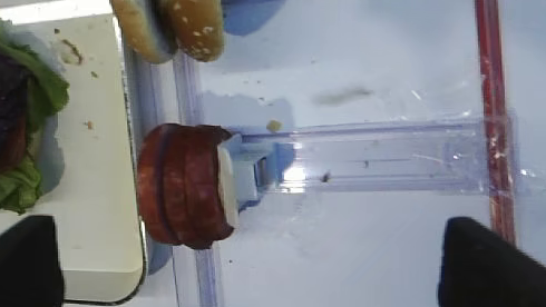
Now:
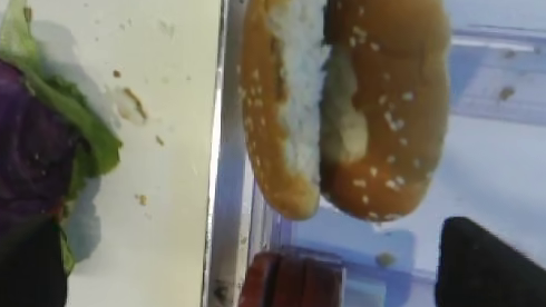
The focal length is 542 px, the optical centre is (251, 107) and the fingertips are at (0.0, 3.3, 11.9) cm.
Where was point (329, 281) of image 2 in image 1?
[211, 129]
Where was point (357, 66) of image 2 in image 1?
out of view
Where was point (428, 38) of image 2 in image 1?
out of view
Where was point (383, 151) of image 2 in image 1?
out of view
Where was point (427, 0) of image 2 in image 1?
out of view
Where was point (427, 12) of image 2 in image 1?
out of view
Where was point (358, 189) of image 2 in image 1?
[178, 13]
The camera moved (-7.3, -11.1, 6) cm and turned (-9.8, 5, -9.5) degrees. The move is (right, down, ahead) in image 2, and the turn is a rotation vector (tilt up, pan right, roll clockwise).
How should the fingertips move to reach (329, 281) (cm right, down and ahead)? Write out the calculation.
Same point in image 1: (211, 129)
Lens distortion: small
Corrected for the turn = (211, 129) rotated by (9.8, -5, 9.5) degrees = (167, 25)
Shift in y = 25 - 281 = -256 px
Pixels from centre = 25 - 107 = -82 px
Depth = (focal length * move down - pixels from centre * move ahead) / shift = (542 * (-11.1) - (-82) * 6) / (-256) = (-6016.2 - (-492)) / (-256) = -5524.2 / (-256) = 21.6 cm
Right of the camera = (x - centre x) * depth / focal length = (329 - 251) * 21.6 / 542 = 3.1 cm
Down from the camera = (y - centre y) * depth / focal length = (281 - 107) * 21.6 / 542 = 6.9 cm
From the fingertips = (right, down, depth) - fingertips = (3.1, 6.9, 21.6) - (0.0, 3.3, 11.9) = (3.1, 3.6, 9.7) cm
Between the fingers? no
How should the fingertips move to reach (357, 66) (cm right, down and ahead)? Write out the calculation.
Same point in image 1: out of view, so can't triangulate
Depth ~ 15.4 cm
Right of the camera = (x - centre x) * depth / focal length = (357 - 251) * 15.4 / 542 = 3.0 cm
Down from the camera = (y - centre y) * depth / focal length = (66 - 107) * 15.4 / 542 = -1.2 cm
From the fingertips = (right, down, depth) - fingertips = (3.0, -1.2, 15.4) - (0.0, 3.3, 11.9) = (3.0, -4.5, 3.5) cm
Between the fingers? no
